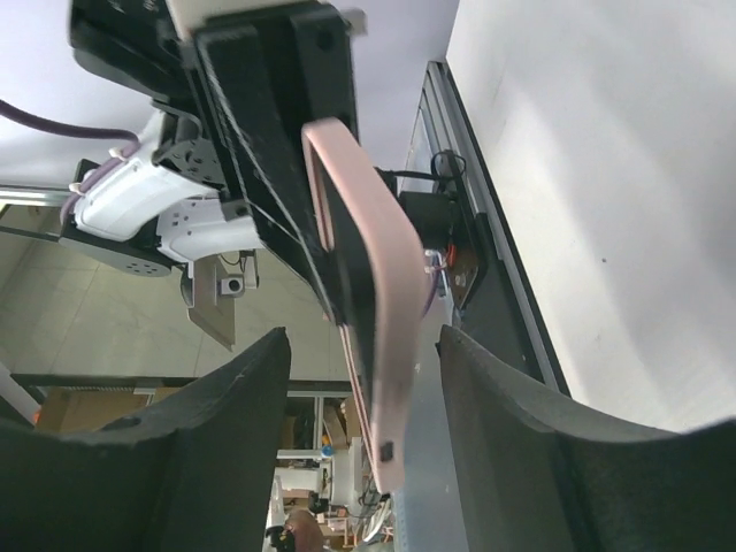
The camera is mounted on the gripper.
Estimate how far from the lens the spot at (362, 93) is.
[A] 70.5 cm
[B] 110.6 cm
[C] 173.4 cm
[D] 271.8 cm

[A]

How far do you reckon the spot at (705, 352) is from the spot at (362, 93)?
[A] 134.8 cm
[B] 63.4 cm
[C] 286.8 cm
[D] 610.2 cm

[B]

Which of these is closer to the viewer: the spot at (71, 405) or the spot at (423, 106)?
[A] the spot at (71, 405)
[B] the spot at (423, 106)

[B]

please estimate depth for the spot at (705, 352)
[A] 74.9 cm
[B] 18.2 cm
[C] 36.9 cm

[B]

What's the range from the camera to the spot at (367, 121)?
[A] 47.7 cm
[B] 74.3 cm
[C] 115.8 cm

[B]

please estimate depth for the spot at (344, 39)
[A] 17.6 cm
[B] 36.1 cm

[A]

